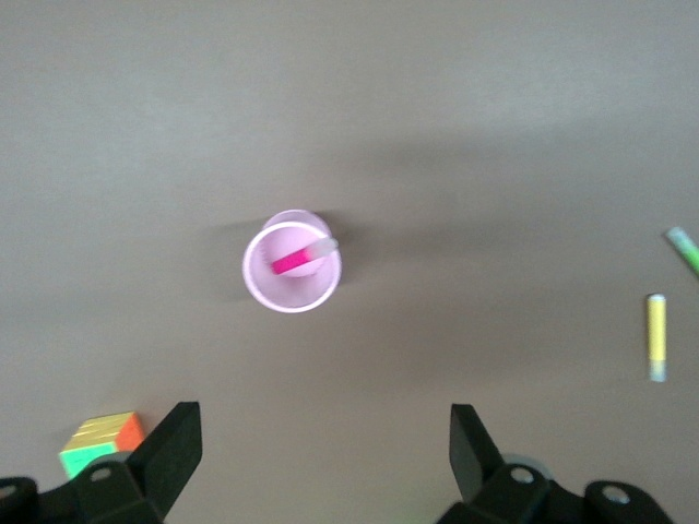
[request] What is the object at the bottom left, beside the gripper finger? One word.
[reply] Cube
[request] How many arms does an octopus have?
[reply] An octopus has eight arms.
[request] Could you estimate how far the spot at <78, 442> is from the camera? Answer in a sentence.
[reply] The estimated depth of the spot at <78, 442> from the camera is 19.0 in.
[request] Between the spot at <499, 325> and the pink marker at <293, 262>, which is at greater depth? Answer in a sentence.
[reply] In terms of distance to the camera, between the spot at <499, 325> and the pink marker at <293, 262> the larger belongs to the spot at <499, 325>.
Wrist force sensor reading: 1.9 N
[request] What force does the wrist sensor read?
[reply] The wrist sensor reads 1.9 N.
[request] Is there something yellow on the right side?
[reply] Yes, there is.
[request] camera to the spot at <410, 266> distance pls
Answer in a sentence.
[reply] From the viewpoint of this photo, the spot at <410, 266> is 20.2 in away.
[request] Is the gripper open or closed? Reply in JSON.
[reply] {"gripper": "open"}
